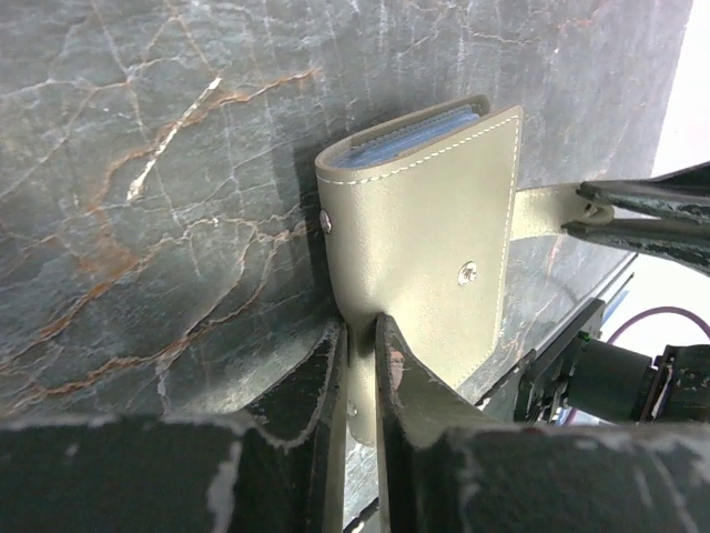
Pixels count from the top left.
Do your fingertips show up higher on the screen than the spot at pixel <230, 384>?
Yes
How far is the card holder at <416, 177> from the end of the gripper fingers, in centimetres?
About 5.0 cm
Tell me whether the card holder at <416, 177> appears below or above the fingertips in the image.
Above
